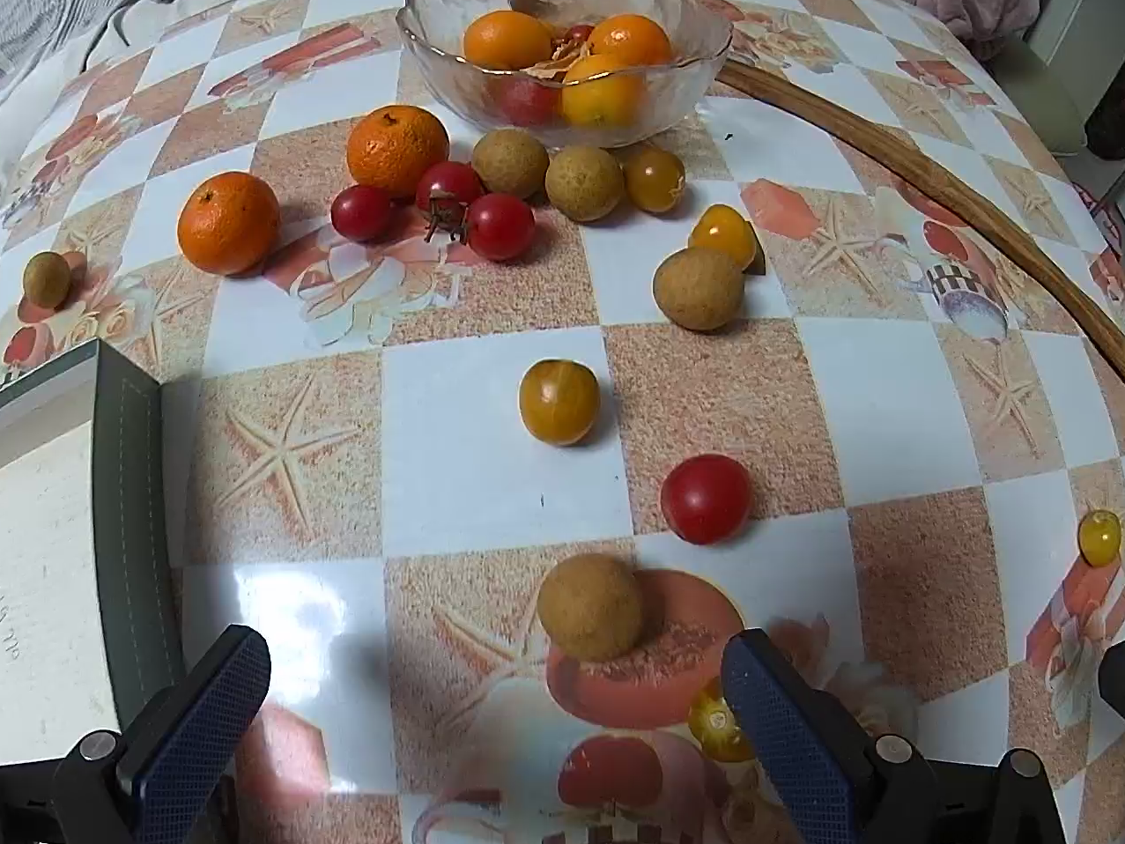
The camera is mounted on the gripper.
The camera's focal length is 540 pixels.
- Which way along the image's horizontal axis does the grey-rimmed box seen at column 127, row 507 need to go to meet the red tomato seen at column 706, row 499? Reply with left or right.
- Right.
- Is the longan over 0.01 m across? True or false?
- True.
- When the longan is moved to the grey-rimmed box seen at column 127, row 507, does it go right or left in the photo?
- Left.
